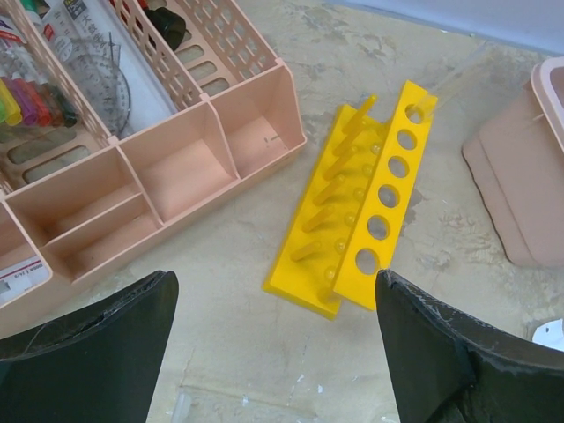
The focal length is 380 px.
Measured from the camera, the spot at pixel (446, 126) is 19 inches away.
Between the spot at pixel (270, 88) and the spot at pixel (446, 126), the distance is 10 inches.
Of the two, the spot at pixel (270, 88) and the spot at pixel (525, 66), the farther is the spot at pixel (525, 66).
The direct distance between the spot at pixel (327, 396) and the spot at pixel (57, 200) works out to 11 inches.
